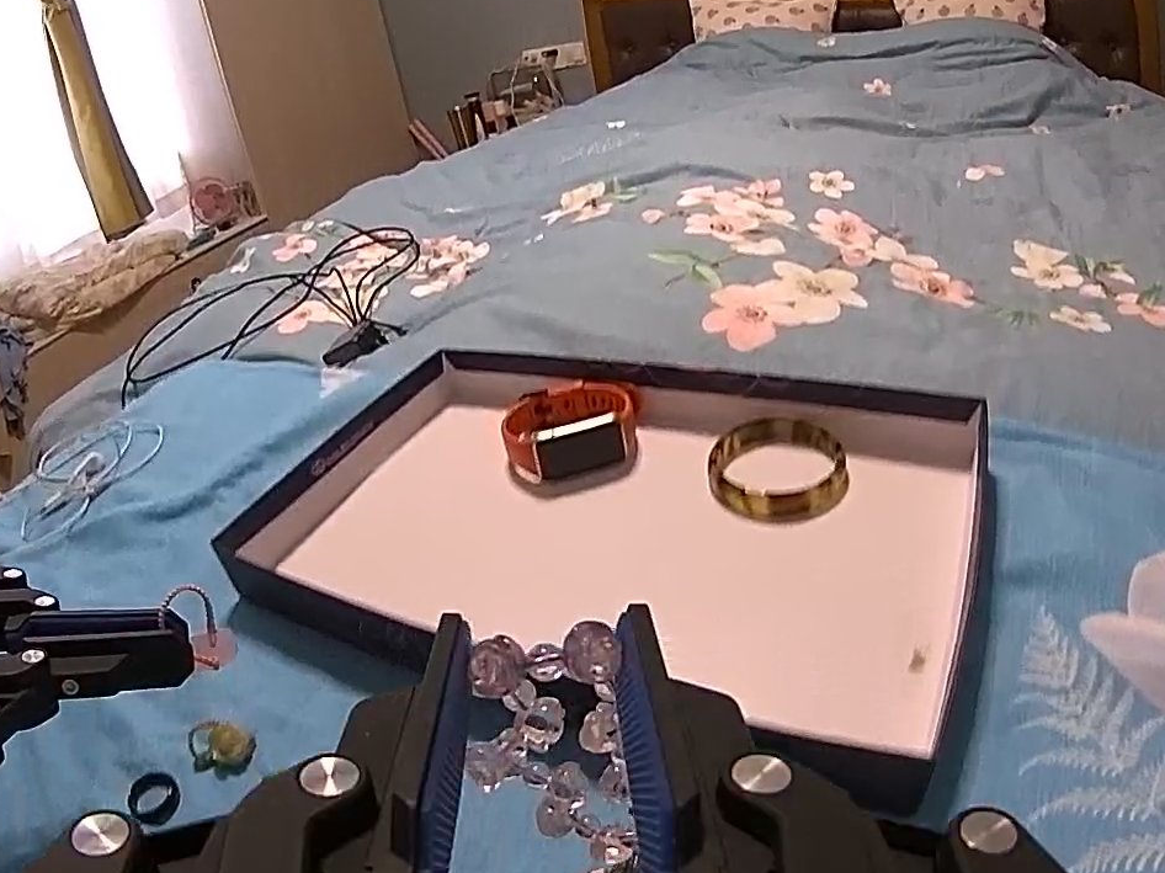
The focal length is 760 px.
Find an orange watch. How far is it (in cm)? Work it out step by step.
Pixel: (579, 427)
Edge pixels: (505, 446), (636, 417)
Span in the image = sqrt((636 - 505)**2 + (446 - 417)**2) = 134 px
True span ~ 6.3 cm
Depth = focal length * true span / span in the image = 760 * 6.3 / 134 = 35.7 cm
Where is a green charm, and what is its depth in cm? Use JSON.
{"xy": [223, 745], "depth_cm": 24.7}
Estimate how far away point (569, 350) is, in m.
0.61
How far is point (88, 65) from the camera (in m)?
2.00
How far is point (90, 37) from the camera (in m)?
2.01
